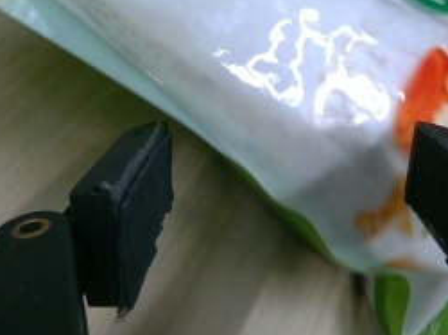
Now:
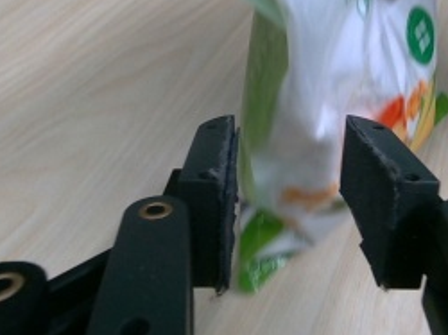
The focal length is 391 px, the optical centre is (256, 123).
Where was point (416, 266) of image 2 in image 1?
on the gripper
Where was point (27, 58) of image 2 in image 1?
out of view
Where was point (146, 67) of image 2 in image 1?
out of view
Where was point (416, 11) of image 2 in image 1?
moved
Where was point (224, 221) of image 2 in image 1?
on the gripper
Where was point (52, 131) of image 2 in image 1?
out of view
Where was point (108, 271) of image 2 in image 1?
on the gripper
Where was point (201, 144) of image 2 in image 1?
on the gripper
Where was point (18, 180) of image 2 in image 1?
out of view
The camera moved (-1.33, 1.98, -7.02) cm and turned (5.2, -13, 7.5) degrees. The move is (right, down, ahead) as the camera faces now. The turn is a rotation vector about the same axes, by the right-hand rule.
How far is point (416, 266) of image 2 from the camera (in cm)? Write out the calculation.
Same point in image 1: it moves with the camera, so can't triangulate
Depth by eye ≈ 7.8 cm
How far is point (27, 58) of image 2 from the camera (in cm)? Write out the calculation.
Same point in image 1: out of view, so can't triangulate
Depth by eye ≈ 22.0 cm
